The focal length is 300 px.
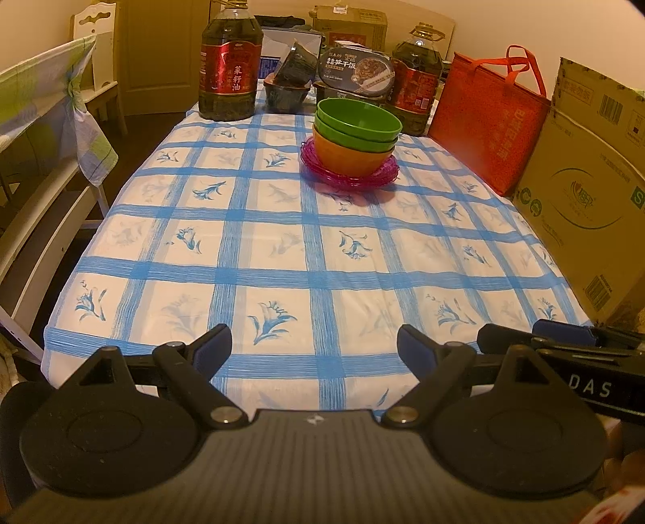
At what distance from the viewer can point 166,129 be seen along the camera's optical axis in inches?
65.43

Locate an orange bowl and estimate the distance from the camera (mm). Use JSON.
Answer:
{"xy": [352, 158], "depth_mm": 461}

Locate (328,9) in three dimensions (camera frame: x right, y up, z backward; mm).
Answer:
(79, 1403, -1292)

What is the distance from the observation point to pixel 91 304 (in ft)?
0.930

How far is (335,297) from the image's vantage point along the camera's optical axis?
0.356 meters

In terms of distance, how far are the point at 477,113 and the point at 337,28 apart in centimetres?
119.7

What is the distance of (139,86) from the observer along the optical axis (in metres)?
1.681

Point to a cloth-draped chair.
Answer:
[48, 101]

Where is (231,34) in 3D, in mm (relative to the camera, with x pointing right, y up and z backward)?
(-194, 518, -546)

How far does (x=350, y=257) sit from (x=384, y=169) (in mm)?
217

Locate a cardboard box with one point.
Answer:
(585,194)

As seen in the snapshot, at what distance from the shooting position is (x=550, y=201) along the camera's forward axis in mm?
501

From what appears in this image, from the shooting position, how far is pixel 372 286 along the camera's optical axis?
377 millimetres

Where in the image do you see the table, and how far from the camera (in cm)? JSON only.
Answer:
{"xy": [282, 250], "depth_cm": 39.8}

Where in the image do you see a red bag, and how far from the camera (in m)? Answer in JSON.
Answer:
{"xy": [488, 121], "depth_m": 0.618}

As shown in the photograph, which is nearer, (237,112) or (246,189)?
(246,189)

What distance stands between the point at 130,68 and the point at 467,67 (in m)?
2.156

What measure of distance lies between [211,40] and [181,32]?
147.0 centimetres

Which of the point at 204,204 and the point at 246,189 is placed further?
the point at 246,189

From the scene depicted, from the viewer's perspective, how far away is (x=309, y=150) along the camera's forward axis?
0.529 metres

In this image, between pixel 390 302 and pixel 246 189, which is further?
pixel 246 189

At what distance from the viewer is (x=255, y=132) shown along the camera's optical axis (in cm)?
65.0
